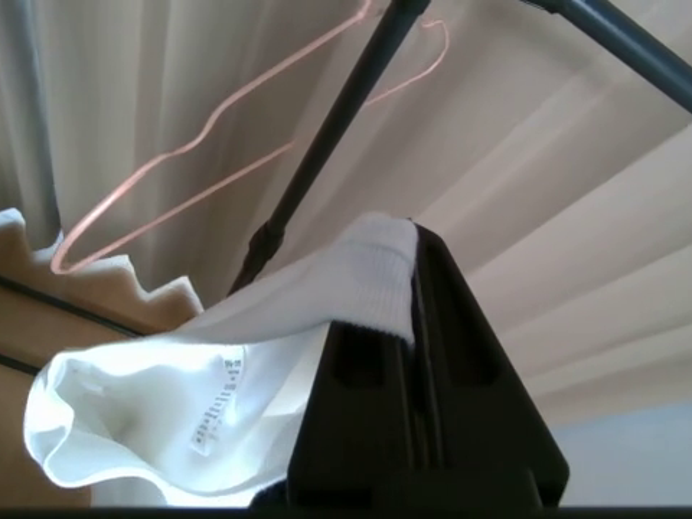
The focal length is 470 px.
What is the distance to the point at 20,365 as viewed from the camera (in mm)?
1086

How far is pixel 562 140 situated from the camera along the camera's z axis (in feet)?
1.952

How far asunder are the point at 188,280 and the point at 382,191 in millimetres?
753

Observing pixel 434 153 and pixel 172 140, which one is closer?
pixel 434 153

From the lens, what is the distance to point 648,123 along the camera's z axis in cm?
53.4

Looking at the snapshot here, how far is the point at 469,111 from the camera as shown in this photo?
590 mm

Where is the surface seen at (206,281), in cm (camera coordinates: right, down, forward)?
(-35.0, 5.6, 120.2)

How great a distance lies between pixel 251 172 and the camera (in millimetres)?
814

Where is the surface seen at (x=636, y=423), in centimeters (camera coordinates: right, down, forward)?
(69.6, 39.2, 108.6)

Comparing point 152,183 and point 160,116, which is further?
point 152,183

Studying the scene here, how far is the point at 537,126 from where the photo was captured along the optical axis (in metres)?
0.577

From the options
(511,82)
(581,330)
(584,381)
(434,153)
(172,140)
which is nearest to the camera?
(511,82)

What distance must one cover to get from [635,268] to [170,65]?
76.0 cm

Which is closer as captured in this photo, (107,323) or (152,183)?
(152,183)

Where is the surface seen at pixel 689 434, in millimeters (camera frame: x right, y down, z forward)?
(736, 375, 964)

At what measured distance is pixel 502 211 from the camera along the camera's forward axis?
2.402ft

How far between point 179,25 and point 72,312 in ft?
2.858

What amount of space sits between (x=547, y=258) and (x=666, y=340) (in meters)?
0.335

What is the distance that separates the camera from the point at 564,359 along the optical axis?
1.041 m

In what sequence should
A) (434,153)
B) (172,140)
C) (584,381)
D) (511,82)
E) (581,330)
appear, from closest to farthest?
1. (511,82)
2. (434,153)
3. (172,140)
4. (581,330)
5. (584,381)

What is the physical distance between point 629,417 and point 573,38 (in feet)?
3.256

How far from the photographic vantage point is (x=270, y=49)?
635mm

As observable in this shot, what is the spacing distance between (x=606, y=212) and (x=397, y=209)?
1.026 feet
